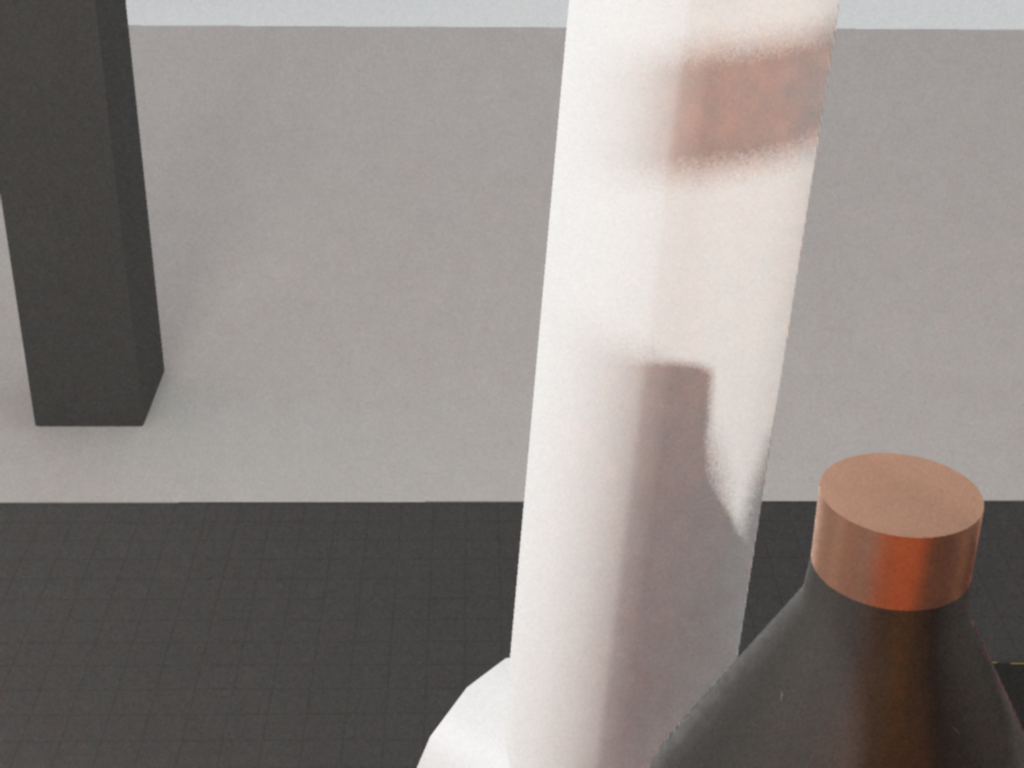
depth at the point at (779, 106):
38.3 centimeters
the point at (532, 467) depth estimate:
44.9 centimeters
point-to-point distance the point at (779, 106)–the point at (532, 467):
12.8 centimeters
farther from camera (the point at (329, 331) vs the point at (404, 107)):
the point at (404, 107)
